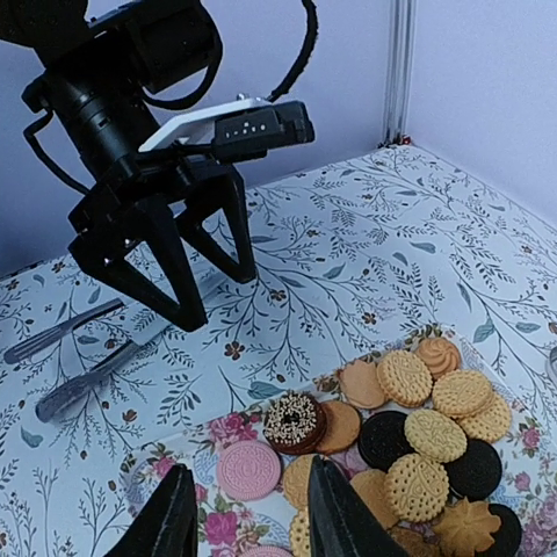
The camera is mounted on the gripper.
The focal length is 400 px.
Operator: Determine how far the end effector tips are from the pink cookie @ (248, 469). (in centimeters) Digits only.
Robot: 17.3
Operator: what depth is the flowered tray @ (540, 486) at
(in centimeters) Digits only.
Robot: 20.7
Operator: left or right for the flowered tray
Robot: right
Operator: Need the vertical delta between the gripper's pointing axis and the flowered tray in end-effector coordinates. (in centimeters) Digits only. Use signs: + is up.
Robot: -14.1
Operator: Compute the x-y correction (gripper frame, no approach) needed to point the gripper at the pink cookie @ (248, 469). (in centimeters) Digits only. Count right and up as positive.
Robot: [0.1, -13.7]
